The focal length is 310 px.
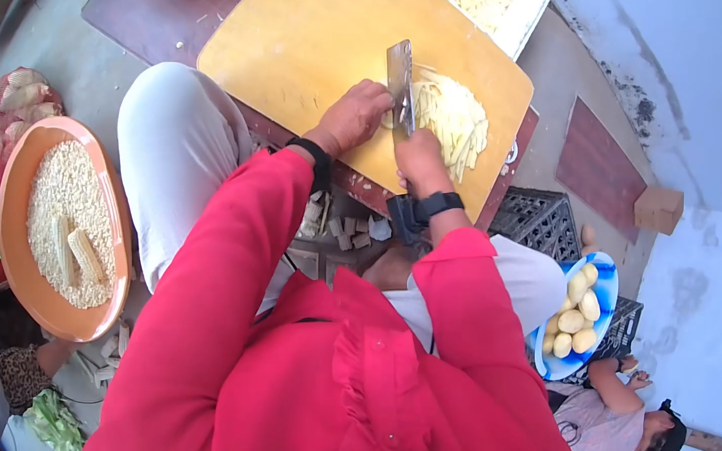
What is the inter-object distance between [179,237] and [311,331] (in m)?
0.168

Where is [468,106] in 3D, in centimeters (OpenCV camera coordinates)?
(19.4, -22.2, 52.3)

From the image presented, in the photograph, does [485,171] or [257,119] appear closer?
[257,119]

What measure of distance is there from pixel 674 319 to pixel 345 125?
90.70 inches

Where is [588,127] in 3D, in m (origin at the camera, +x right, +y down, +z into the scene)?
(0.931, -0.414, 0.994)

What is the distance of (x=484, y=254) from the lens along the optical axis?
0.349 m

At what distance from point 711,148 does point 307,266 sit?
6.805 feet

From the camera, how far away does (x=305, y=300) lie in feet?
1.255

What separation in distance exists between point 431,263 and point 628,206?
1584mm

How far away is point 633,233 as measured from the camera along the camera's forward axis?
123.1cm

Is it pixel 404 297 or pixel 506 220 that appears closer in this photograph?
pixel 404 297

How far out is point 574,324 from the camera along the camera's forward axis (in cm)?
68.6

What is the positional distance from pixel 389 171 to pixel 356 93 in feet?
0.487

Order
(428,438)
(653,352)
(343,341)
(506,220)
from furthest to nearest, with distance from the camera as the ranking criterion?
1. (653,352)
2. (506,220)
3. (343,341)
4. (428,438)

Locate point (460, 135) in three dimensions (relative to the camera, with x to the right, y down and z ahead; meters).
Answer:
(0.177, -0.165, 0.529)

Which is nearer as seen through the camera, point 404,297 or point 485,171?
point 404,297

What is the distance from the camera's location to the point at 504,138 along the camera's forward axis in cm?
58.8

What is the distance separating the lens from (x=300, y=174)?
36.2cm

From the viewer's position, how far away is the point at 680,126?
87.1cm

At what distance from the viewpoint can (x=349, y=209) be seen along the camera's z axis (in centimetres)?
79.9

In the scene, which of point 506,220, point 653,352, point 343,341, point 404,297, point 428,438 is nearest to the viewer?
point 428,438

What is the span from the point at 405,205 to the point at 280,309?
0.685ft

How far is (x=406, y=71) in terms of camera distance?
0.412 m
